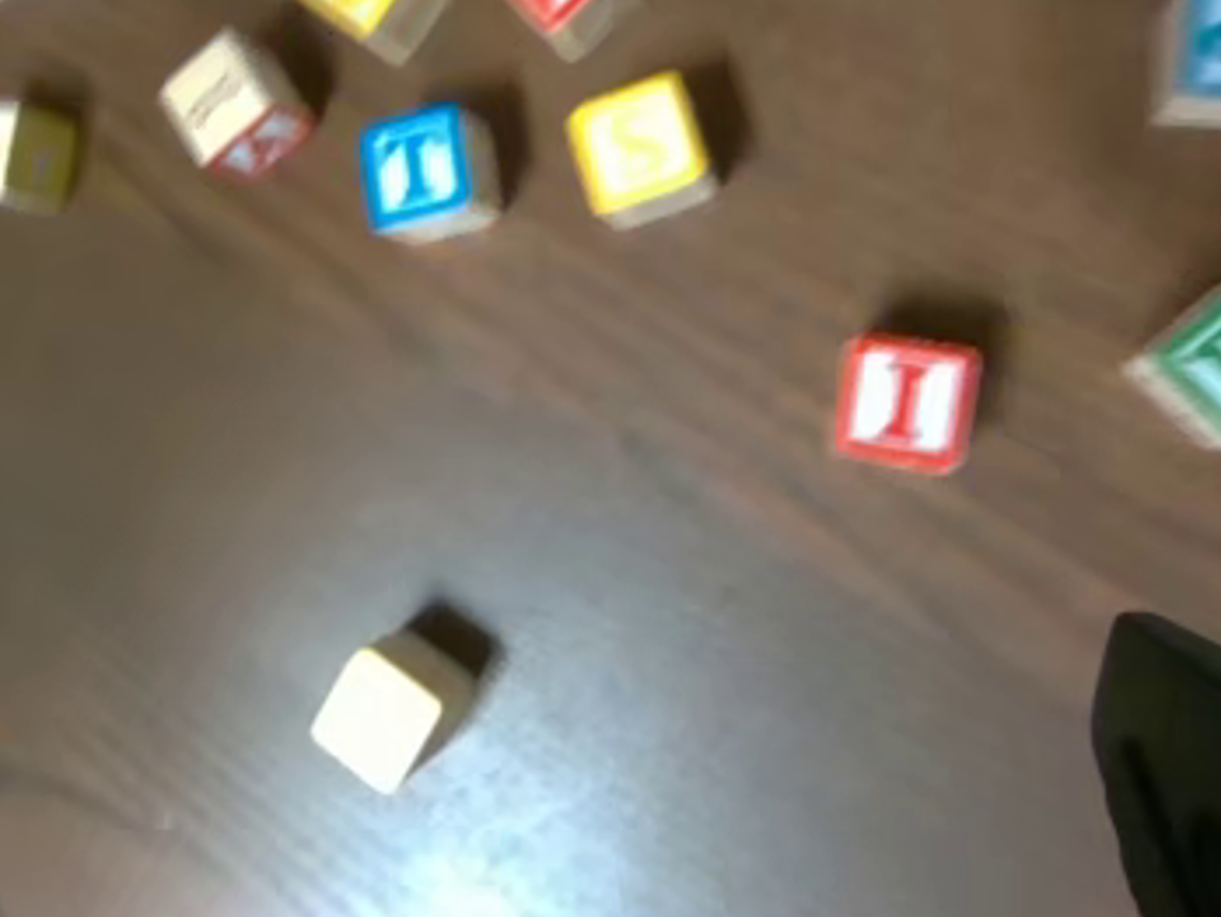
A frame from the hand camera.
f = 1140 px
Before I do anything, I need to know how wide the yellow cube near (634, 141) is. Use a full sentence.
The span of the yellow cube near (634, 141) from edge to edge is 3cm.

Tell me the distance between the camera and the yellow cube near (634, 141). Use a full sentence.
The scene depth at the yellow cube near (634, 141) is 30cm.

